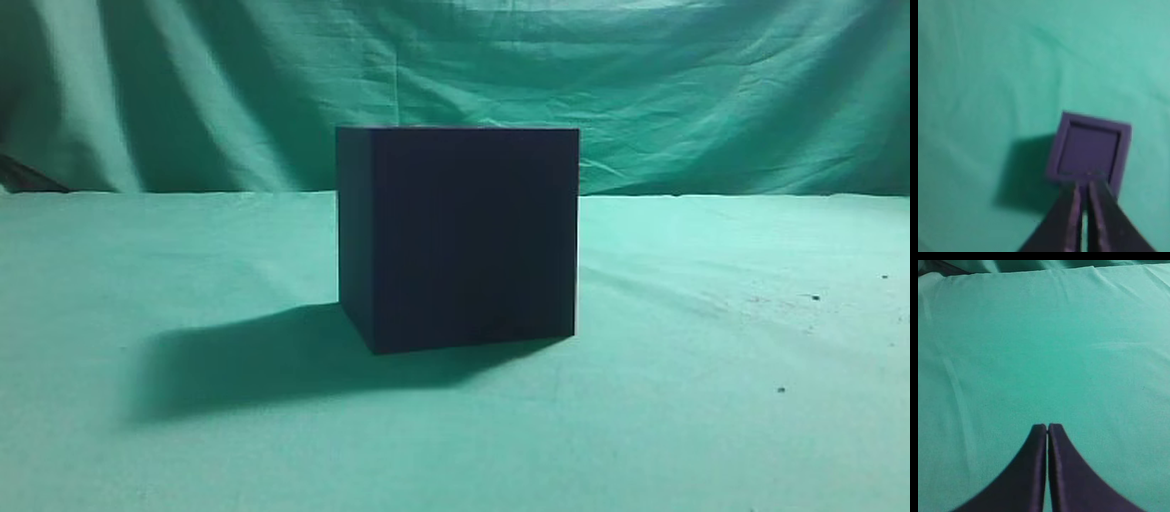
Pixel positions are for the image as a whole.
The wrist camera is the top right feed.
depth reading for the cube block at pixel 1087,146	0.403 m.
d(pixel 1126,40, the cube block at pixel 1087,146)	0.204 m.
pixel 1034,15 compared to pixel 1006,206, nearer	Pixel 1006,206.
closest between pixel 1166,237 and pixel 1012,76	Pixel 1166,237.
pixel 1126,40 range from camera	0.521 m.
